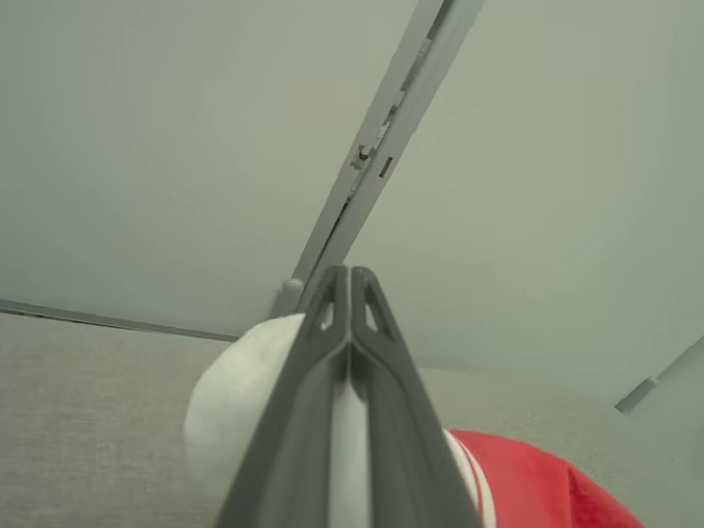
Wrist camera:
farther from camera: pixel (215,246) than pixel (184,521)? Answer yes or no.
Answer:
yes
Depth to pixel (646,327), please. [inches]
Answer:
38.8 inches
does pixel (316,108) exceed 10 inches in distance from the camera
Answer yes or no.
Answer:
yes
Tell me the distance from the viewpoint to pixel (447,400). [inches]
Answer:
17.0 inches
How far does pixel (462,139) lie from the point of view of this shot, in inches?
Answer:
24.1 inches
